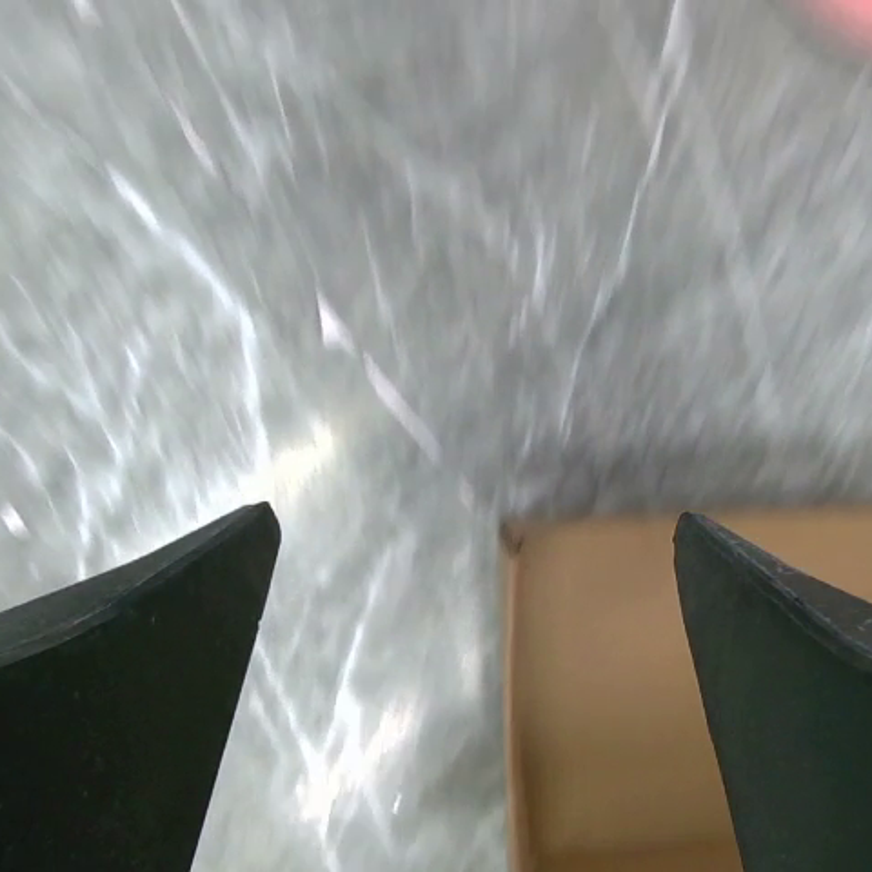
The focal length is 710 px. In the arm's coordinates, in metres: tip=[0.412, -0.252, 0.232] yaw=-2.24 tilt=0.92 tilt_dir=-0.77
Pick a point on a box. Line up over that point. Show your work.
Box: at (614, 782)
Where the gripper would land: (437, 487)
Offset right in the image ~ 0.096 m
Offset up in the image ~ -0.156 m
Image right, in the arm's axes = (cos(yaw), sin(yaw)) = (cos(-2.24), sin(-2.24)) = (-0.620, -0.784)
Image up, in the arm's axes = (-sin(yaw), cos(yaw)) = (0.784, -0.620)
Move = offset right * image right + offset up * image up = 0.096 * (-0.620, -0.784) + (-0.156) * (0.784, -0.620) = (-0.182, 0.021) m
New position = tip + move = (0.412, -0.252) + (-0.182, 0.021) = (0.230, -0.231) m
Length of the move = sqrt((-0.182)**2 + 0.021**2) = 0.183 m
Lined up to begin with (within 0.02 m)? 0.183 >= 0.02, so no
